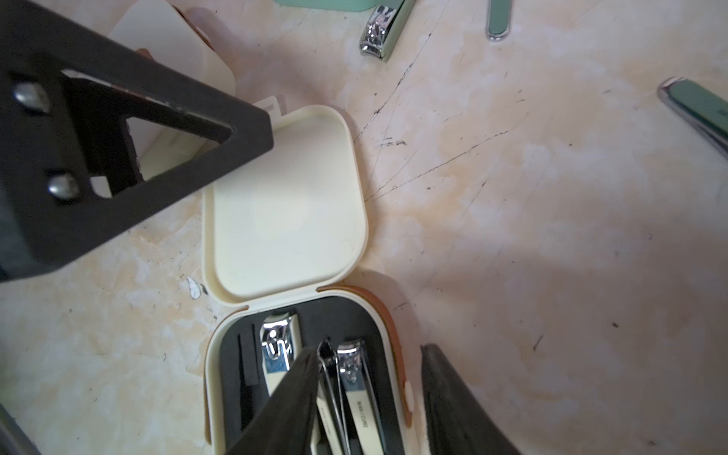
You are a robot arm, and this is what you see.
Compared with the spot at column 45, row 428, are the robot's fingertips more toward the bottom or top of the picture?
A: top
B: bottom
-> A
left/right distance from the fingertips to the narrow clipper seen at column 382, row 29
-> Right: 1.0cm
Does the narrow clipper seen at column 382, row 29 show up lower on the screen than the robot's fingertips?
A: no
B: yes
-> A
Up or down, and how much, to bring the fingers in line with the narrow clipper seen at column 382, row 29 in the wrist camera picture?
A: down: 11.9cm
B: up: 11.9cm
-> B
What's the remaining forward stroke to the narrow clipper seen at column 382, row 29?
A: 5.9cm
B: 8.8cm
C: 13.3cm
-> C
